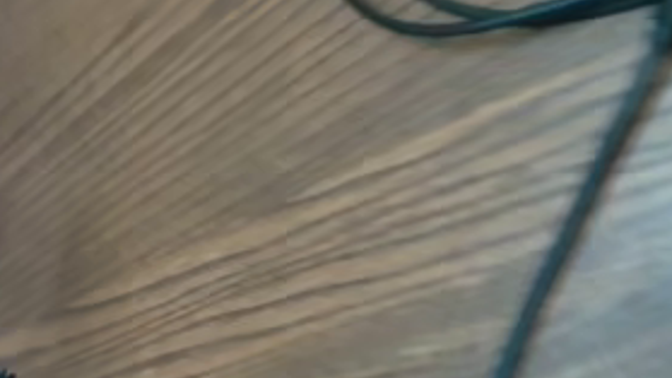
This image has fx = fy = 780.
depth to pixel [451, 172]: 10.4 inches
depth diff pixel [225, 107] - pixel [502, 364]: 3.5 inches
3D dist pixel [451, 172] to pixel [225, 107]: 4.5 inches
distance from pixel [270, 210] to pixel [191, 143]: 2.2 inches
more distant: pixel [191, 143] or pixel [555, 37]: Pixel [191, 143]
depth order pixel [485, 198] vs pixel [270, 210] - farther: Pixel [270, 210]
